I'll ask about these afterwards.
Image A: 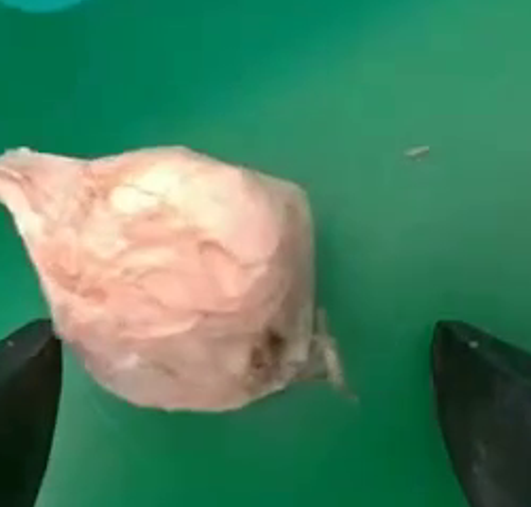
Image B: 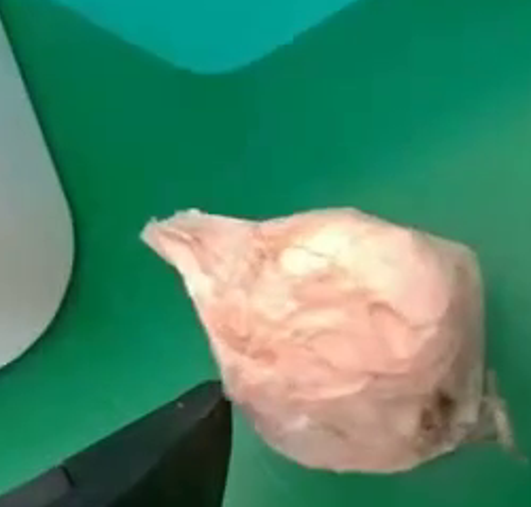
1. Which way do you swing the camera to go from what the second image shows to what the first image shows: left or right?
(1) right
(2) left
(1) right
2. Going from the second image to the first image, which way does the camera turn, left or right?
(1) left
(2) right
(2) right
